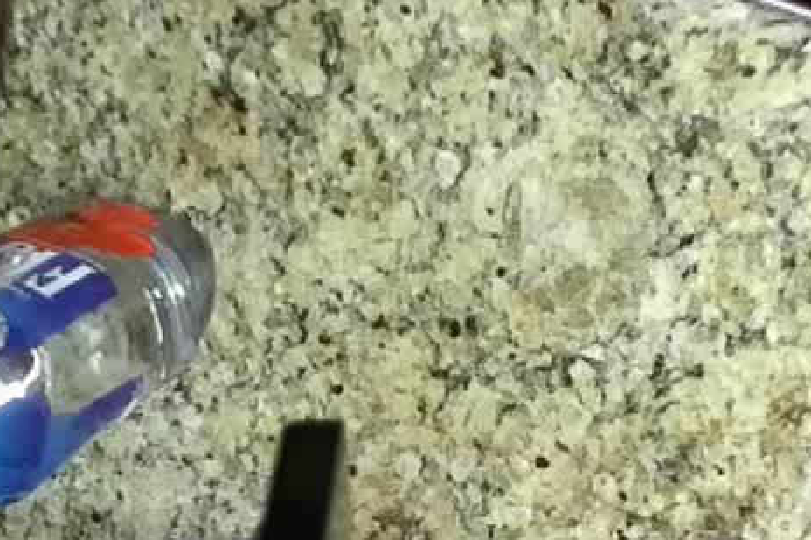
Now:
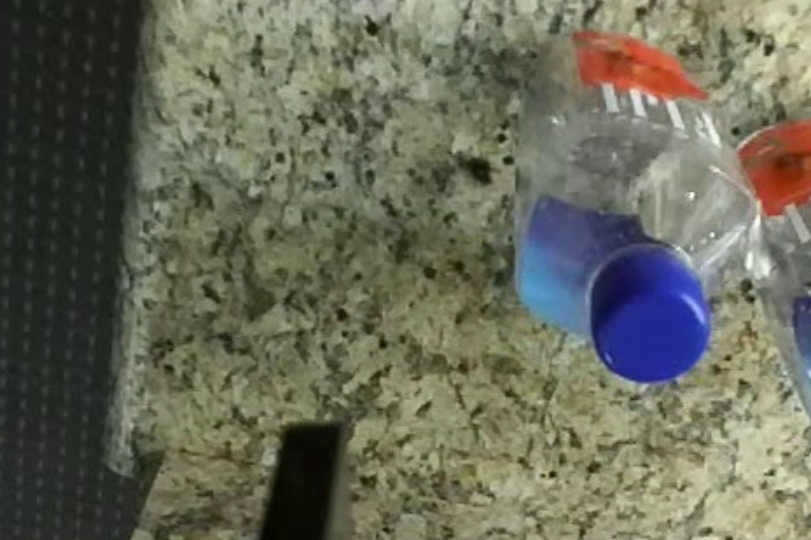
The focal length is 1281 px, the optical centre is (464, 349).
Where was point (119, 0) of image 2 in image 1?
hidden
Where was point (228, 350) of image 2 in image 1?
out of view
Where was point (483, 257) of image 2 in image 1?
out of view
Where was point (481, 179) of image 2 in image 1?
out of view
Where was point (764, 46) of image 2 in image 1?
out of view
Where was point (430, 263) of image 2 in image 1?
out of view
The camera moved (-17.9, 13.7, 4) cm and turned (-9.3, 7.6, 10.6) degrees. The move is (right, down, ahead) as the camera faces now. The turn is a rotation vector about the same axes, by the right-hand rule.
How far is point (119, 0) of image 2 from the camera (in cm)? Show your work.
In image 1: hidden, so can't triangulate
Depth ≈ 133.1 cm
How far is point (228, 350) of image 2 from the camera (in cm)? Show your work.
In image 1: out of view, so can't triangulate
Depth ≈ 54.0 cm
